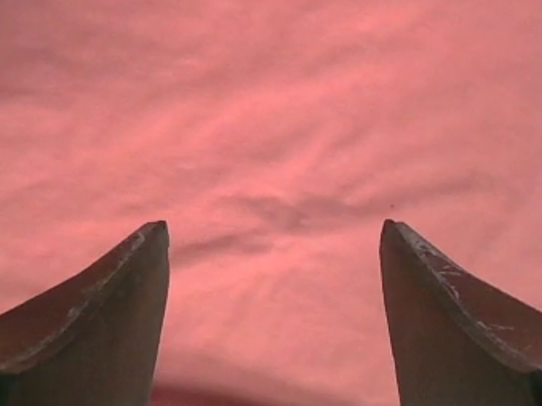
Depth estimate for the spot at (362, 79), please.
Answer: About 0.239 meters.
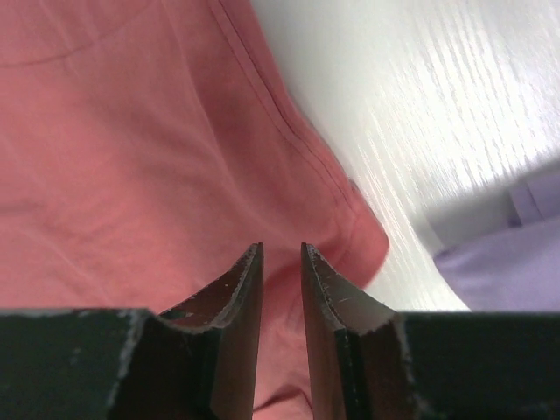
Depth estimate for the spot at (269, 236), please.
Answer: About 0.200 meters.
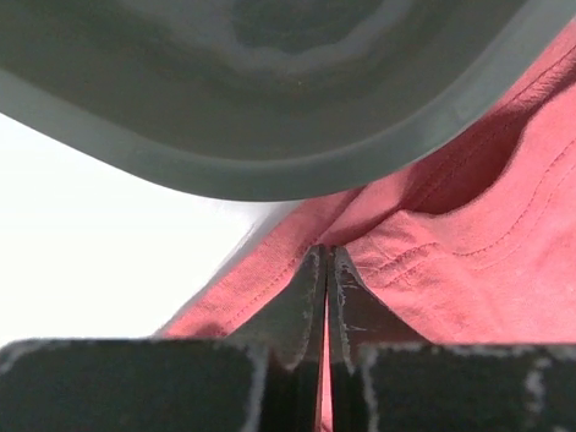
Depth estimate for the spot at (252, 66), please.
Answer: About 0.142 meters.
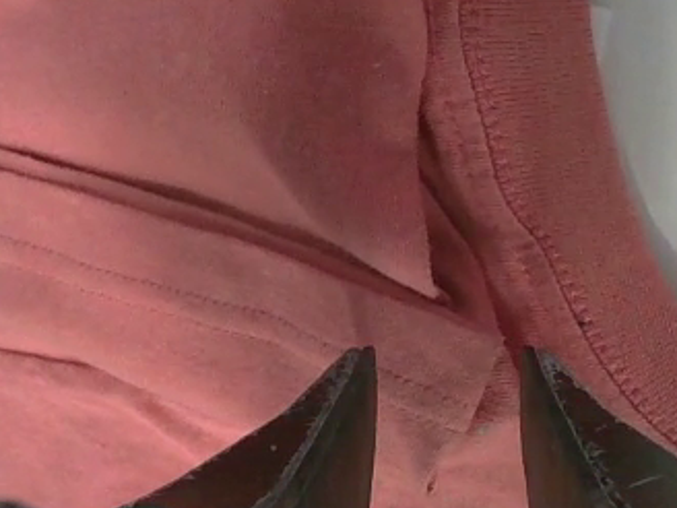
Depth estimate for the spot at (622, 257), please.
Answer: About 0.145 meters.
